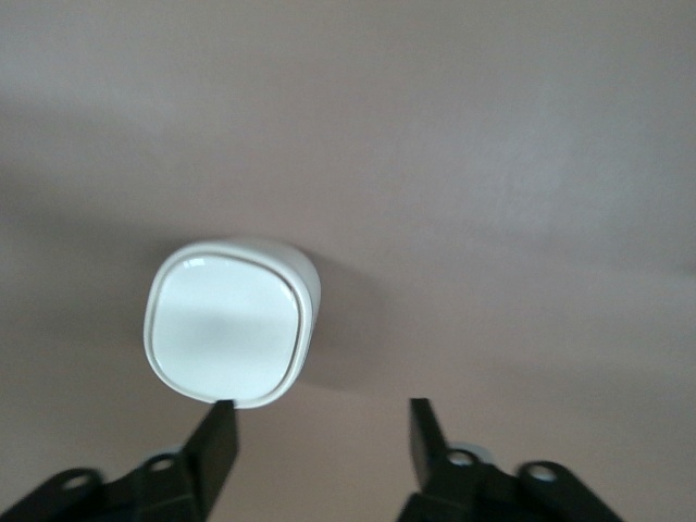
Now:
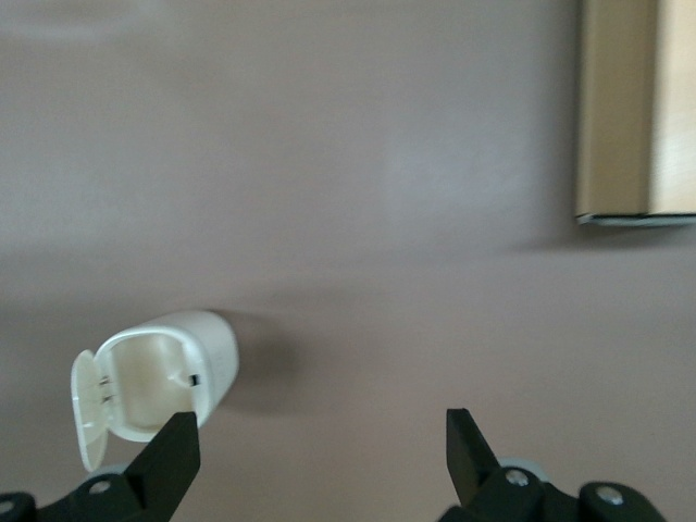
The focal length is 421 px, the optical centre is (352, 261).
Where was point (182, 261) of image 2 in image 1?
[278, 177]
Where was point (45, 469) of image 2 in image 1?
[32, 395]
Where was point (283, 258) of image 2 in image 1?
[411, 207]
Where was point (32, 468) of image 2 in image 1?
[15, 390]
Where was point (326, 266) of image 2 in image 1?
[463, 232]
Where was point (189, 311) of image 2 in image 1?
[277, 245]
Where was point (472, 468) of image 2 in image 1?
on the gripper
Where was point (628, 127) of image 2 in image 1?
out of view
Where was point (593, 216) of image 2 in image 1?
out of view
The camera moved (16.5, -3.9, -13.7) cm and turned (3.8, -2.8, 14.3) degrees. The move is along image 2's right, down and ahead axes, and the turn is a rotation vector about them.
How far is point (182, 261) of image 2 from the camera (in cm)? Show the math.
Same point in image 1: (278, 177)
Lens distortion: small
With the camera's turn undone = (278, 177) rotated by (-3.8, 2.8, -14.3) degrees = (285, 224)
Parallax in x = 285 - 182 = 103 px
Pixels from centre = 285 - 352 = -67 px
Depth = (focal length · move right - pixels from centre · move ahead) / parallax = (421 · 16.5 - (-67) · (-13.7)) / 103 = (6946.5 - 917.9) / 103 = 6028.6 / 103 = 58.5 cm
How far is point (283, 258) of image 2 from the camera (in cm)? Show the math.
Same point in image 1: (411, 207)
Lens distortion: small
With the camera's turn undone = (411, 207) rotated by (-3.8, 2.8, -14.3) degrees = (420, 219)
Parallax in x = 420 - 283 = 137 px
Pixels from centre = 420 - 352 = 68 px
Depth = (focal length · move right - pixels from centre · move ahead) / parallax = (421 · 16.5 - 68 · (-13.7)) / 137 = (6946.5 - (-931.6)) / 137 = 7878.1 / 137 = 57.5 cm
